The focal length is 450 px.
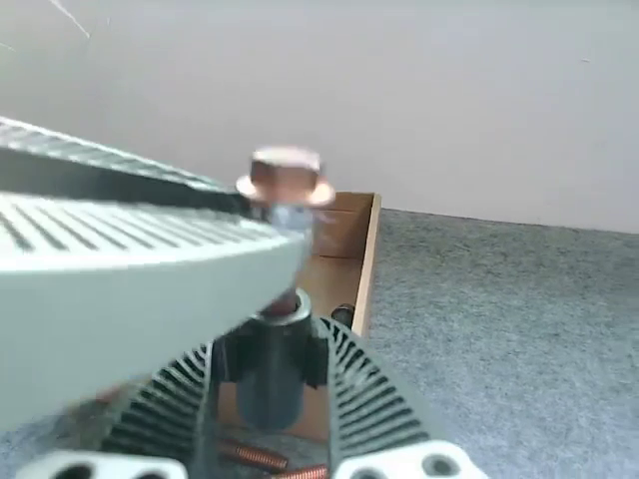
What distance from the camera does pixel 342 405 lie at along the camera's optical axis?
9.0 cm

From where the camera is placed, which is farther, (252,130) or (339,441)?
(252,130)

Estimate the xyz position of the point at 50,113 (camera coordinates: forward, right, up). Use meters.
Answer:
(0.530, -0.324, 0.148)

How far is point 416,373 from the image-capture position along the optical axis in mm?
297

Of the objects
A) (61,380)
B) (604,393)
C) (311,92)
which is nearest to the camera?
(61,380)

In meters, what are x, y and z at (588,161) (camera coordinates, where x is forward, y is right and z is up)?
(0.408, 0.236, 0.071)

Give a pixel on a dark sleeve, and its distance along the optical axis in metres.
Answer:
(269,377), 0.113 metres

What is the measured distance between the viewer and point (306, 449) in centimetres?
25.6

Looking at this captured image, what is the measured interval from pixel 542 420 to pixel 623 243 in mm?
240

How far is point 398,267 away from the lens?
0.40 metres

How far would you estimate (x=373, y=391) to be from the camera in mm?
94

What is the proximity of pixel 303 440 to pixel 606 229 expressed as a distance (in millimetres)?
360

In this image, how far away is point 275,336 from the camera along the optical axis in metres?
0.11

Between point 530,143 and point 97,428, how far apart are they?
41.9 centimetres

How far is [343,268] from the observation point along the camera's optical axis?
389 millimetres

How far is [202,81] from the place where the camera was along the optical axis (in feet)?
1.51

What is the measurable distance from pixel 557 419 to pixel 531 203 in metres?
0.23

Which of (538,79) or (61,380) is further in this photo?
(538,79)
